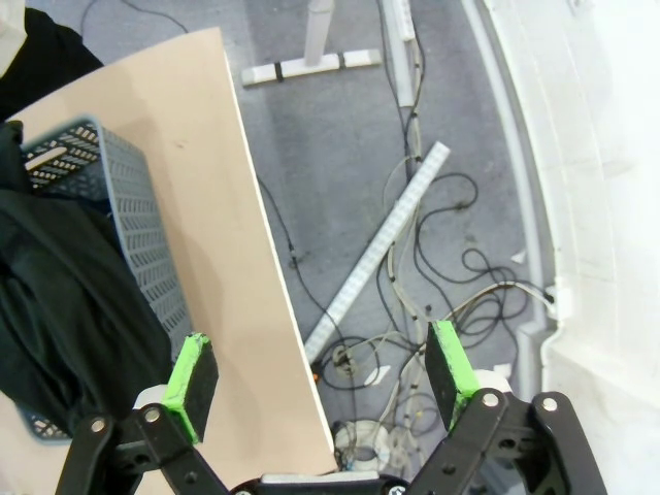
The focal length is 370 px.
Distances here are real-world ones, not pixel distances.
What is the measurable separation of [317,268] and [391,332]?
0.368m

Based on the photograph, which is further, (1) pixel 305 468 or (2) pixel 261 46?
(2) pixel 261 46

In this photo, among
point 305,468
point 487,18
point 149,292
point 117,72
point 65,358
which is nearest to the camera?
point 65,358

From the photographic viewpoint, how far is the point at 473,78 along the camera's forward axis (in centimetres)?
131.0

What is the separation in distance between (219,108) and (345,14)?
115.3 centimetres

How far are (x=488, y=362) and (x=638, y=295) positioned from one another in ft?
2.320

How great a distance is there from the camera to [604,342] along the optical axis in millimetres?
1078

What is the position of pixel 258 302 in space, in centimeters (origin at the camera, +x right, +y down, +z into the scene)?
(-8.3, 5.2, 42.9)

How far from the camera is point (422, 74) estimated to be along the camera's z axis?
1294mm

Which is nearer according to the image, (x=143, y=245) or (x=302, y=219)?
(x=143, y=245)

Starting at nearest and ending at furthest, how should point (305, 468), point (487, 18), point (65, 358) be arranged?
1. point (65, 358)
2. point (305, 468)
3. point (487, 18)

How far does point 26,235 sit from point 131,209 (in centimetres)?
10.7

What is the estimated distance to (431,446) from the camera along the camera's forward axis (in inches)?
57.06

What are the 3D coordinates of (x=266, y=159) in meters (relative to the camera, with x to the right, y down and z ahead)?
(-0.222, -0.340, 1.275)

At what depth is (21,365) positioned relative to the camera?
228 mm

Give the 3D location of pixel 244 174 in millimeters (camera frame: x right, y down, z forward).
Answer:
(-96, -93, 412)

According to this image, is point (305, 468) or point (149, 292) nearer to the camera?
point (149, 292)

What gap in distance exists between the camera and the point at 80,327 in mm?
233

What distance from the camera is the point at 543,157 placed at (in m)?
1.237

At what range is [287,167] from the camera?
1.285 m

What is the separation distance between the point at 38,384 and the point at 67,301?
91 mm

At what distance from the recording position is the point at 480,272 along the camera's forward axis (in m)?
1.393

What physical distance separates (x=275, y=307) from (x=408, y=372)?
111.3cm
